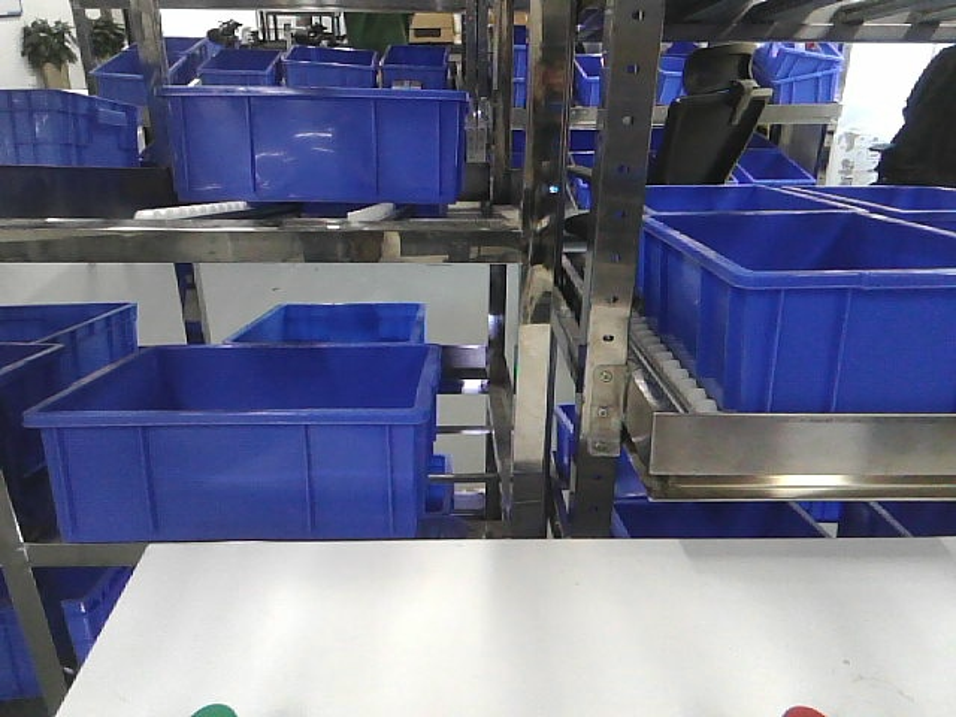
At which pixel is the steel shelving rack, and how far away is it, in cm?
(671, 453), 77.0 cm
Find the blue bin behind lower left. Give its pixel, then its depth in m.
(324, 321), 1.615 m
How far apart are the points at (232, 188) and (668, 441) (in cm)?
79.9
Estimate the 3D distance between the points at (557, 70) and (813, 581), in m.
0.595
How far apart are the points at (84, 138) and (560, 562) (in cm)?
102.9
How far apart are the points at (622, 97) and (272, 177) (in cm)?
62.8
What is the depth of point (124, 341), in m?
1.559
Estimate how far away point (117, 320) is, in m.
1.536
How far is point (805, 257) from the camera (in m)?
1.177
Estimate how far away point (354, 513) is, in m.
0.912
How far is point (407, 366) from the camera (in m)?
1.193
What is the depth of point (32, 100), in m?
1.146
